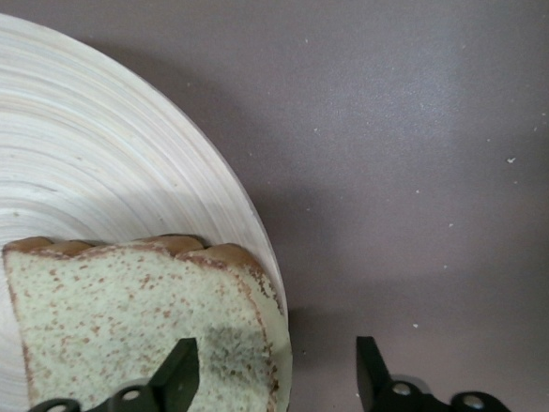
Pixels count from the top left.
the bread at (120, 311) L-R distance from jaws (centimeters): left by 7.6
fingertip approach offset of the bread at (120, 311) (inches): 0.5
